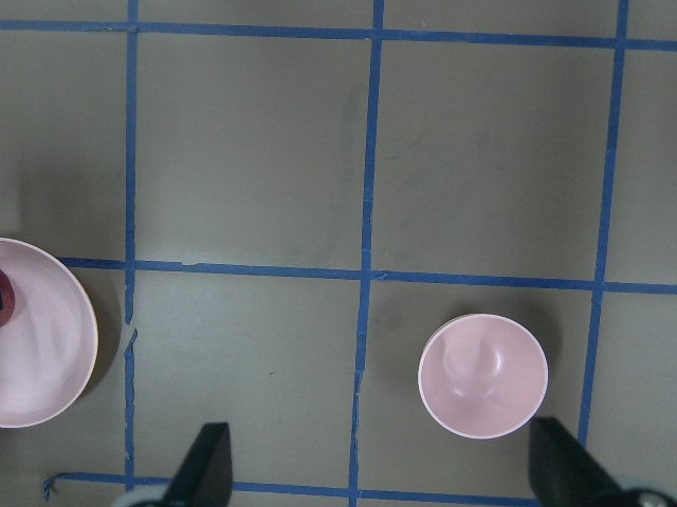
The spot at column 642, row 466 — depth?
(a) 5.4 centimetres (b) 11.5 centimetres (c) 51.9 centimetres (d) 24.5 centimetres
c
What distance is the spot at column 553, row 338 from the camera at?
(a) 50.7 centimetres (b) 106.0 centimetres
a
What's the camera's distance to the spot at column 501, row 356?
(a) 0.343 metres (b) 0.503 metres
b
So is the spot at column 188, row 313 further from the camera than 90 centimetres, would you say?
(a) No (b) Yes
a
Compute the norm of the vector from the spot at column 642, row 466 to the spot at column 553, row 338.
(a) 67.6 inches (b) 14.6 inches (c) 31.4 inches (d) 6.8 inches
d
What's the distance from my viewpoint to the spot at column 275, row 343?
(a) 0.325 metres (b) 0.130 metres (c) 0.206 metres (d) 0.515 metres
d
